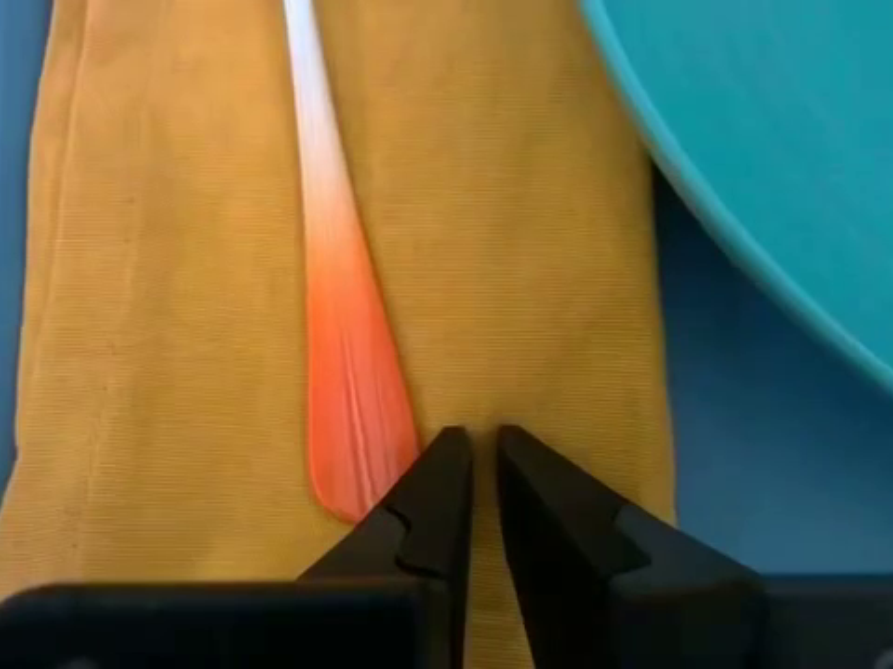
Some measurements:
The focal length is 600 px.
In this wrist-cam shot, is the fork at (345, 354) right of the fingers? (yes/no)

No

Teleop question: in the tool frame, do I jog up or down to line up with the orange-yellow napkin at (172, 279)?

up

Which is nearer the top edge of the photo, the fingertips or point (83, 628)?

The fingertips

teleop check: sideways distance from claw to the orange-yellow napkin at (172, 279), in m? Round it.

0.05 to the left

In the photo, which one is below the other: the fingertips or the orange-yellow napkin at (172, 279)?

The fingertips

